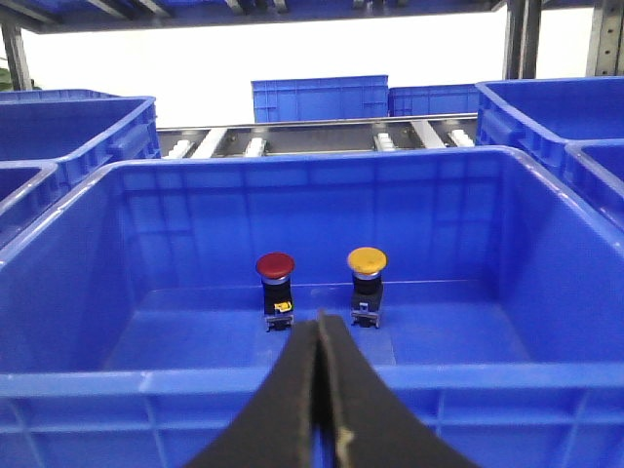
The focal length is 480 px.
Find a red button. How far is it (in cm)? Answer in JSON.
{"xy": [274, 265], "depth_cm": 47.4}
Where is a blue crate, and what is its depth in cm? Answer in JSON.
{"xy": [349, 97], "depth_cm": 153.2}
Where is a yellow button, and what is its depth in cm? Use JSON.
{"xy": [367, 260], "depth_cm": 46.9}
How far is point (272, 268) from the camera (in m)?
0.470
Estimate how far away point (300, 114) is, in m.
1.548
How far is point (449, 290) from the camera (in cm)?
54.7
